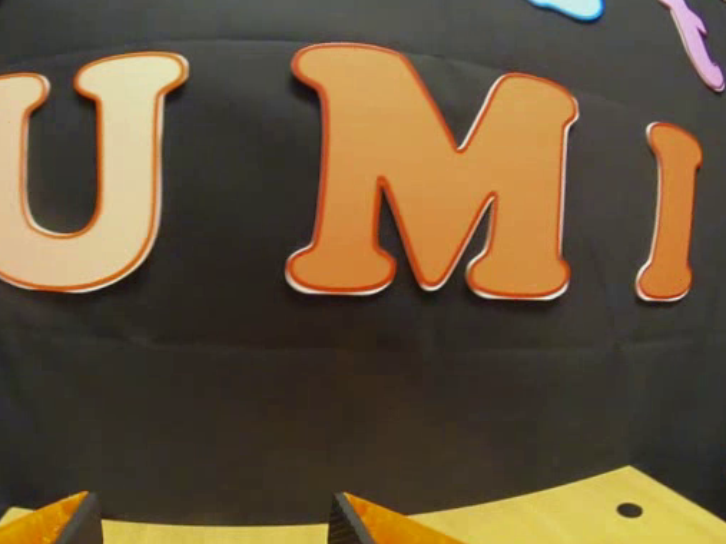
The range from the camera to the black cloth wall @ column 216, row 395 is 51.2 cm.
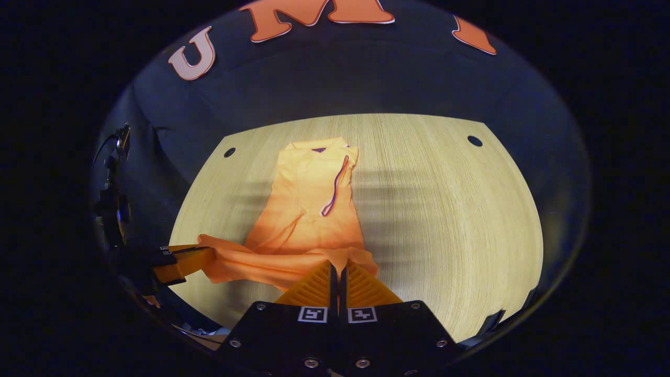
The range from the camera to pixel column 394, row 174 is 35.0 cm.
